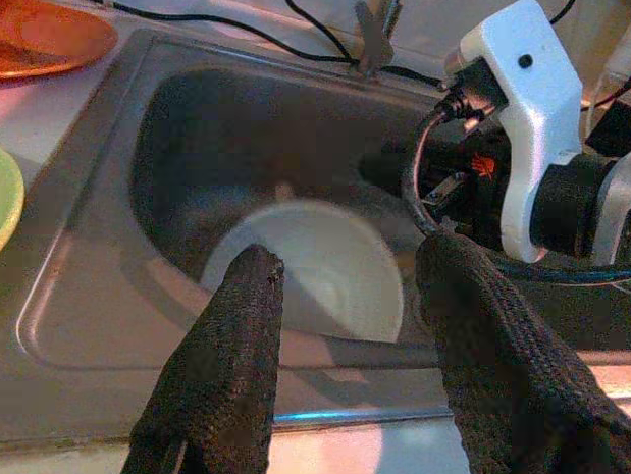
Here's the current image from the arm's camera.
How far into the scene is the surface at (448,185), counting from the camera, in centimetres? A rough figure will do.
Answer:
20 centimetres
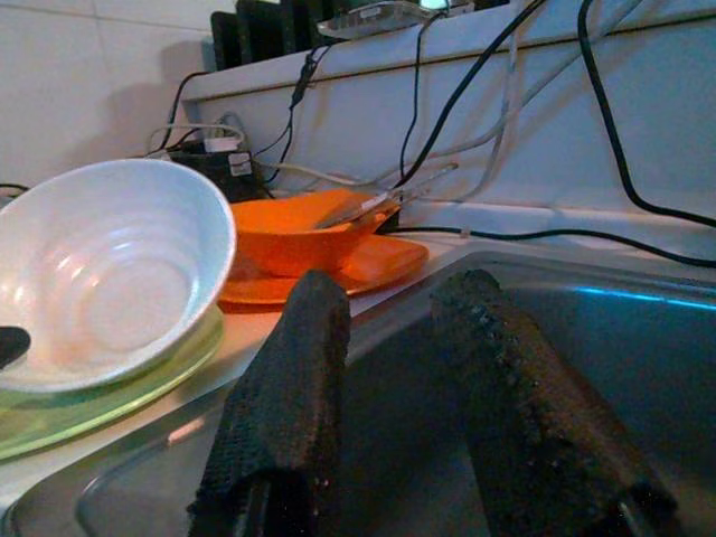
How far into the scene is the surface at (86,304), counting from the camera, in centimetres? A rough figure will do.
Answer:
29 centimetres
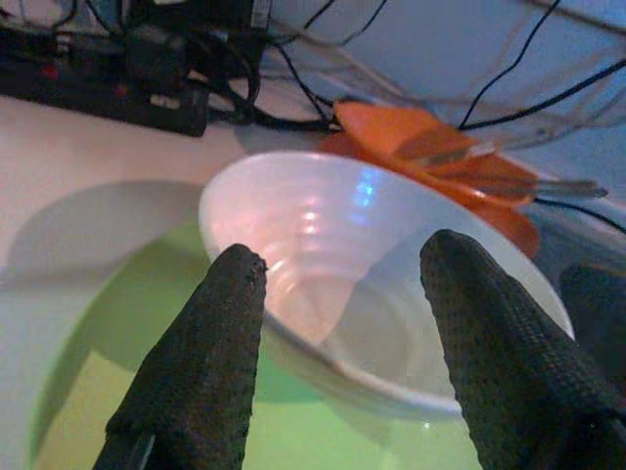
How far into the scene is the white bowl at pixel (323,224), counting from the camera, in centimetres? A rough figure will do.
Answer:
21 centimetres
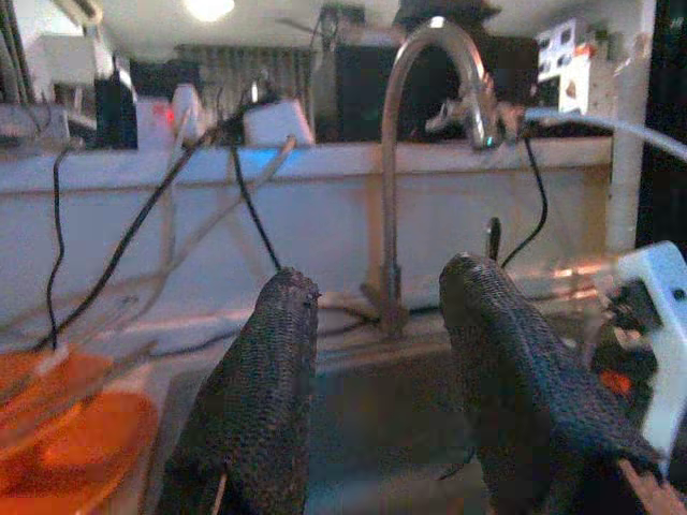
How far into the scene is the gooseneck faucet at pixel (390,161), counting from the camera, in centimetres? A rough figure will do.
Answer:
49 centimetres
